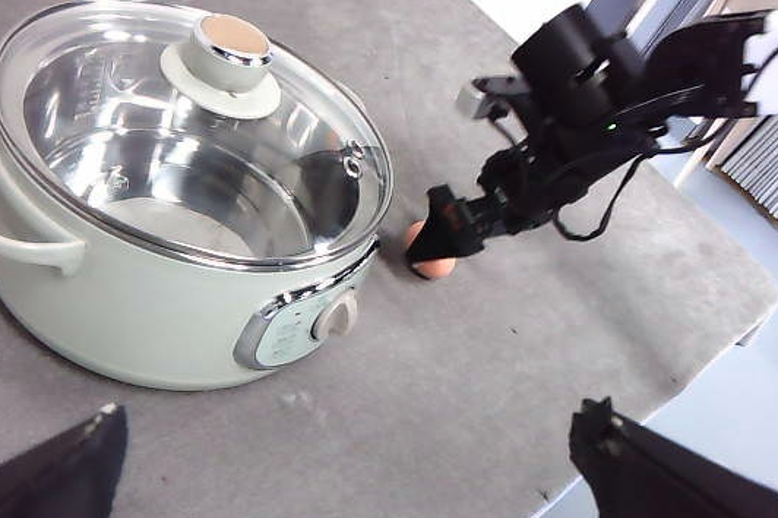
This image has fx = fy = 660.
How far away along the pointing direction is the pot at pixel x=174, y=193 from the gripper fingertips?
~40.0 centimetres
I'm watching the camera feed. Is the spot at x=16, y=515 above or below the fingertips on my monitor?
Below
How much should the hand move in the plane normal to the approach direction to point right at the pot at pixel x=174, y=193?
Left by 14.0 centimetres, down by 4.0 centimetres
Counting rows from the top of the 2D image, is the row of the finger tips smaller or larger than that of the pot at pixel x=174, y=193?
Larger
